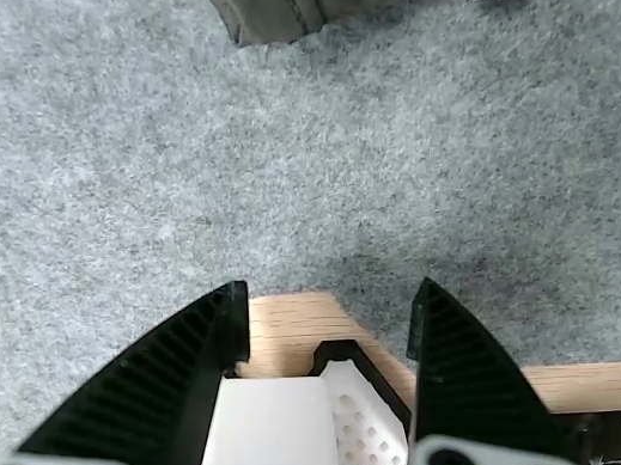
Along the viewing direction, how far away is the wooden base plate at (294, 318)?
21.8cm.
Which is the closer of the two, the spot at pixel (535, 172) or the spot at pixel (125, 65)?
The spot at pixel (125, 65), it seems.
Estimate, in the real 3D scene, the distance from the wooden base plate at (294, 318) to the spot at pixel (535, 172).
Straight line: 10.2cm.
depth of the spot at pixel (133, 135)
Its depth is about 17.3cm.
